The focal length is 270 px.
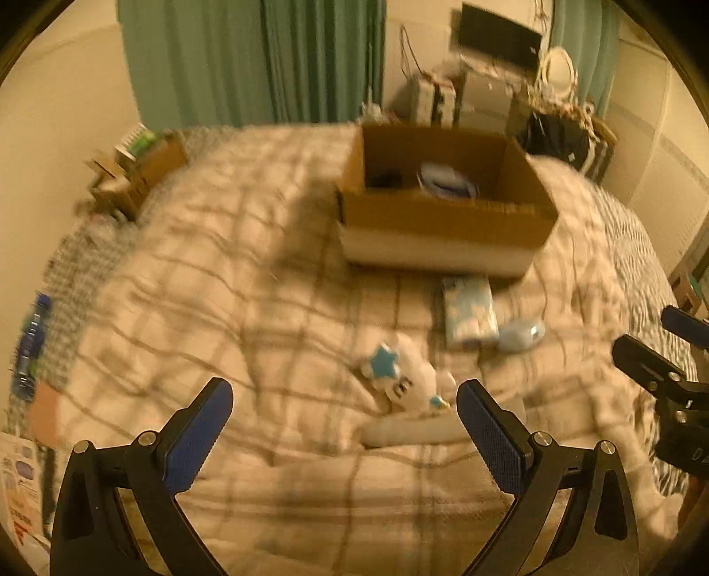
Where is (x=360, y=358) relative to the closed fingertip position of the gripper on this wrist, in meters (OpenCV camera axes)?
(0.014, 0.017, 0.114)

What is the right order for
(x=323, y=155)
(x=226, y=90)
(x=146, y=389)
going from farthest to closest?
(x=226, y=90)
(x=323, y=155)
(x=146, y=389)

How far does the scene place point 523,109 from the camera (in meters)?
1.34

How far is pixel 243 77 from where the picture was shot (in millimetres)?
1162

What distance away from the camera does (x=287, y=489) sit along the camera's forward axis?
0.15 metres

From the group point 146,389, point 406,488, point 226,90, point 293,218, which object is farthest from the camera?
point 226,90

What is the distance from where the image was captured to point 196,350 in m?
0.22

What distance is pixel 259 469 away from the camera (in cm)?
17.0

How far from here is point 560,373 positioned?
18.3 cm

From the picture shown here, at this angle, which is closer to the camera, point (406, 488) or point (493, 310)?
point (406, 488)

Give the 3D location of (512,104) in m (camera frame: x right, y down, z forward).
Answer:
(1.306, -1.535, 1.394)

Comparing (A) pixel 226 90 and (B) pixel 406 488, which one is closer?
(B) pixel 406 488

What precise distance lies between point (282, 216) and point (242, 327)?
0.15 metres

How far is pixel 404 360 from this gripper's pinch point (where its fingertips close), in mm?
91

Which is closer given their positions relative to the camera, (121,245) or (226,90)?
(121,245)

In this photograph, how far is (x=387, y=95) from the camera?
67.80 inches

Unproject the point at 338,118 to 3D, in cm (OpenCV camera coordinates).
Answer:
(-5.5, -146.7, 183.2)

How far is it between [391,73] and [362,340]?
2.27 metres

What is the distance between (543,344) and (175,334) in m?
0.35

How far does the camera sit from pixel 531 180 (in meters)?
0.23

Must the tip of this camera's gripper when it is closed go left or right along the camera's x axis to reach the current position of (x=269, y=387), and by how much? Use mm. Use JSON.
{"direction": "left", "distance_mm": 64}

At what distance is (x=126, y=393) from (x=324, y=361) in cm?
18.6

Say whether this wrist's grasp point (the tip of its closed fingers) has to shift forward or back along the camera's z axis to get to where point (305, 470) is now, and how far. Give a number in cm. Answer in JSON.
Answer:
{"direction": "forward", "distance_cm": 3.3}

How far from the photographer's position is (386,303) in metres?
0.28

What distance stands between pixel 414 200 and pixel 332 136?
33.0 centimetres

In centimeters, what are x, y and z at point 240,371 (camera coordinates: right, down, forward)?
(-9.6, 6.4, 23.3)

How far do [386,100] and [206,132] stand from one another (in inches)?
73.25
